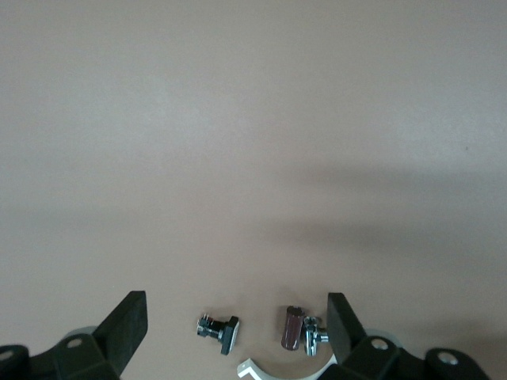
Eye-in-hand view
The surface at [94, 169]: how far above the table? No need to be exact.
around 0.00 m
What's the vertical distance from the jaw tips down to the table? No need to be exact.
around 0.31 m
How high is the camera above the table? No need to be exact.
around 0.46 m
